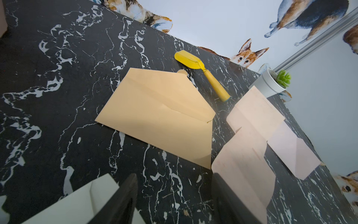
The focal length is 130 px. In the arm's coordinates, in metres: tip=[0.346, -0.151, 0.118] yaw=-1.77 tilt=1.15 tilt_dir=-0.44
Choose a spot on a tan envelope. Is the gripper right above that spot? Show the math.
Tan envelope: at (158, 116)
Going straight down, the gripper lands at: (138, 191)
Gap right in the picture ~ 0.019 m
Gap up in the picture ~ 0.118 m
Picture right, in the arm's axes = (cos(yaw), sin(yaw)) = (cos(-1.77), sin(-1.77)) = (-0.198, -0.980)
Picture up, in the arm's axes = (-sin(yaw), cos(yaw)) = (0.980, -0.198)
Move = gap right * picture right + gap up * picture up = 0.019 * (-0.198, -0.980) + 0.118 * (0.980, -0.198) = (0.112, -0.042) m
Goal = tip + move = (0.346, -0.151) + (0.112, -0.042) = (0.458, -0.193) m
Length of the move = sqrt(0.112**2 + (-0.042)**2) = 0.120 m
Lined up (within 0.02 m)? 0.120 >= 0.02, so no
